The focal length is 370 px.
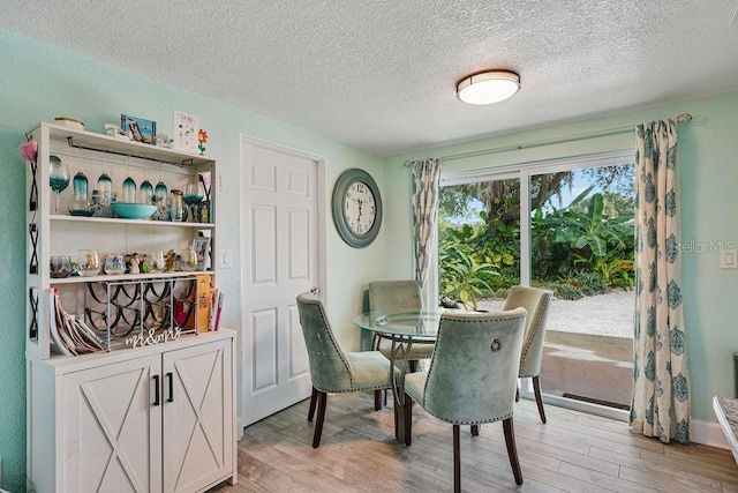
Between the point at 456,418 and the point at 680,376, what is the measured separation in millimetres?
1643

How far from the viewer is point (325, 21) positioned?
162 centimetres

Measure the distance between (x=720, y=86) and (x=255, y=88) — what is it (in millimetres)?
2848

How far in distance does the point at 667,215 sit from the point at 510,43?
1637 millimetres

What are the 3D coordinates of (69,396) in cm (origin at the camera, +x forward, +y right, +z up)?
(147, -118, -59)

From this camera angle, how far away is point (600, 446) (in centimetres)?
239

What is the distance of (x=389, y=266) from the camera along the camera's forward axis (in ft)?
13.2

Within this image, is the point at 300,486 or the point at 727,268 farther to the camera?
the point at 727,268

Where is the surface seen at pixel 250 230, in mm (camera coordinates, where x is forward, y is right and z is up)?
(2795, -885, 121)

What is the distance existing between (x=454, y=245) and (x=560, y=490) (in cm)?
219

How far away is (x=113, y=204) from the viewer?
1.75 meters

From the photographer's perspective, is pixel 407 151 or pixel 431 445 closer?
pixel 431 445

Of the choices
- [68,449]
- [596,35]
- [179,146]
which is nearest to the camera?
[68,449]

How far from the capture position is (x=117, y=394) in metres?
1.61

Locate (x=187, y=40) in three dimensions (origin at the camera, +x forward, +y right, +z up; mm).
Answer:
(1752, -853, 964)

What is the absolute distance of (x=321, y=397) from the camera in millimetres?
2381

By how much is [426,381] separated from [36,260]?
6.46 feet

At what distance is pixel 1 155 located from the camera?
1.62 meters

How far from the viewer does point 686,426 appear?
2.40m

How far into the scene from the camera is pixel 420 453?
2.33 meters

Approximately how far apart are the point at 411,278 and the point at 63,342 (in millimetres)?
2861

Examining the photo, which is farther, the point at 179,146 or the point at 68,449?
the point at 179,146

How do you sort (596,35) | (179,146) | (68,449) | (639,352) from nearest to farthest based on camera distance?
(68,449), (596,35), (179,146), (639,352)
